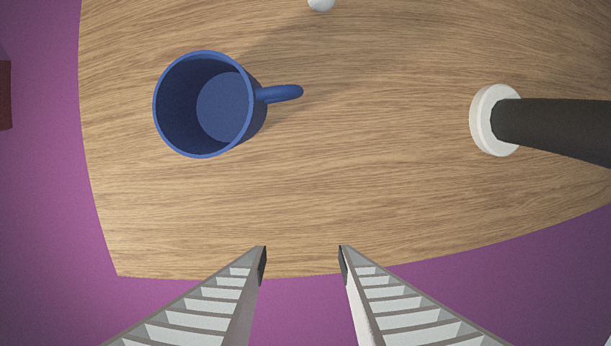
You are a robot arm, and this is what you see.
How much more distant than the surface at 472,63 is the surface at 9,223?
about 69.3 centimetres

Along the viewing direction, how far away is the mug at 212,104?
about 26.7 centimetres

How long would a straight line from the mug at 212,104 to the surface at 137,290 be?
about 123.4 centimetres

